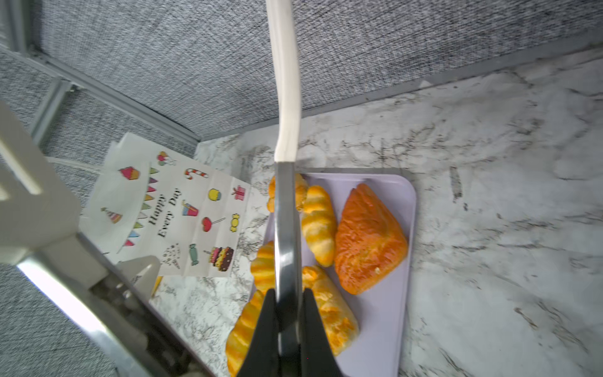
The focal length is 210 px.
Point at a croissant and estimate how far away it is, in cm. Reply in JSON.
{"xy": [319, 220], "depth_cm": 34.1}
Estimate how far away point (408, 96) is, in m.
0.35
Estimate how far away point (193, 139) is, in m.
0.87
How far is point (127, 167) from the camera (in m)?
0.35
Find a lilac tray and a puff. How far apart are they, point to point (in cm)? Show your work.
Lilac tray: pixel (371, 357), depth ≈ 26.9 cm
Puff: pixel (371, 245), depth ≈ 27.6 cm
Difference in the image plane ≈ 13.2 cm
Depth difference = 27.6 - 26.9 = 0.7 cm
Total distance = sqrt(difference in the image plane^2 + depth difference^2) = sqrt(13.2^2 + 0.7^2) = 13.2 cm
